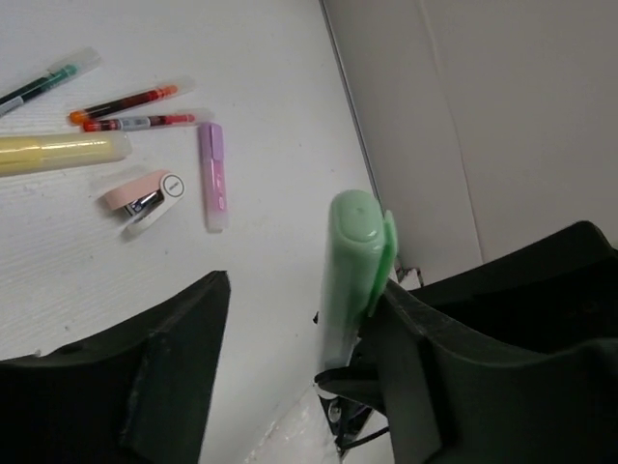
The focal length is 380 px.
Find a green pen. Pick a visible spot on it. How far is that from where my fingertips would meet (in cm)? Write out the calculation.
Where the fingertips would meet: pixel (296, 278), depth ~ 14.9 cm
Green pen: pixel (361, 246), depth ~ 9.4 cm
Ahead = object depth - fingertip depth = 9.4 - 14.9 = -5.5 cm
Right of the fingertips ~ 1.8 cm
Down from the fingertips ~ -1.4 cm
Total distance = sqrt(ahead**2 + right**2 + down**2) = sqrt((-5.5)**2 + 1.8**2 + (-1.4)**2) = 6.0 cm
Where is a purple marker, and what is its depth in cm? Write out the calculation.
Pixel: (210, 132)
Edge pixels: (209, 122), (217, 231)
Apparent size = sqrt((217 - 209)**2 + (231 - 122)**2) = 109 px
Real size ~ 11.9 cm
Distance from the camera = focal length * real size / apparent size = 380 * 11.9 / 109 = 41.5 cm
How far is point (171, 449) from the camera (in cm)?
8.9
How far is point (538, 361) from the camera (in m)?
0.042
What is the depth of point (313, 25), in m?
0.627
